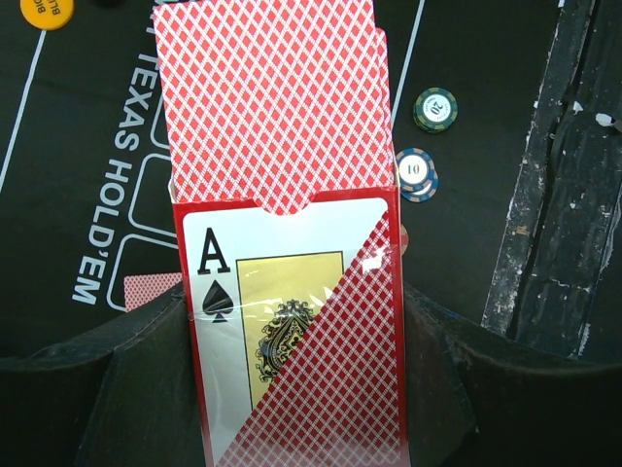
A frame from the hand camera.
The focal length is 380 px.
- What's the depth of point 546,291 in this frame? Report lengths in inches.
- around 14 in
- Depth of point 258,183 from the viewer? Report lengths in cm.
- around 11 cm
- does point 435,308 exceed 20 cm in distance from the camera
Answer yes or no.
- no
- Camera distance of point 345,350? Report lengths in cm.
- around 8 cm
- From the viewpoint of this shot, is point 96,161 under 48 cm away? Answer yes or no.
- yes
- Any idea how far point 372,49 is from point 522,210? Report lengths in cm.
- around 32 cm
